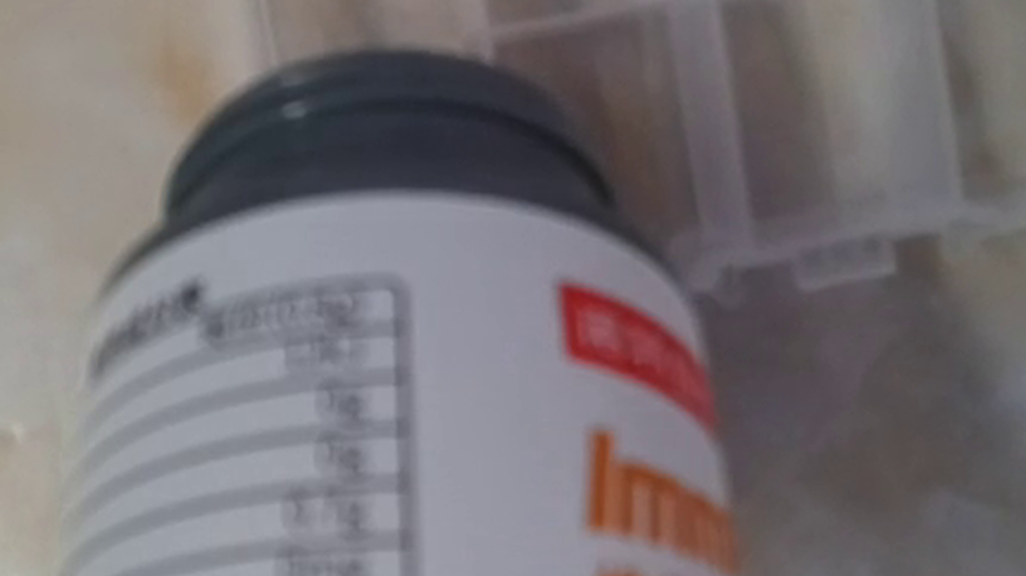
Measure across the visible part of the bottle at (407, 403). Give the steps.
Actual span: about 4.6 cm
Edge pixels: (86, 403), (712, 403)
Apparent span = 712 - 86 = 626 px
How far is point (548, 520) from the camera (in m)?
0.07
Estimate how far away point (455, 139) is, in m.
0.09
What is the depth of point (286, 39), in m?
0.15
